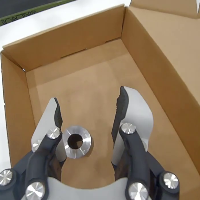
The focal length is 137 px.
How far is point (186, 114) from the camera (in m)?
0.165
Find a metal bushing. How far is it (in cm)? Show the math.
Pixel: (75, 142)
Edge pixels: (73, 125), (81, 156)
Size in the image = sqrt((81 - 73)^2 + (156 - 125)^2) = 32 px
True size ≈ 3.7 cm
Distance = focal length * true size / size in the image = 137 * 3.7 / 32 = 15.8 cm
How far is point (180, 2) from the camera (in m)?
0.254
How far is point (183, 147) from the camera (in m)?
0.187
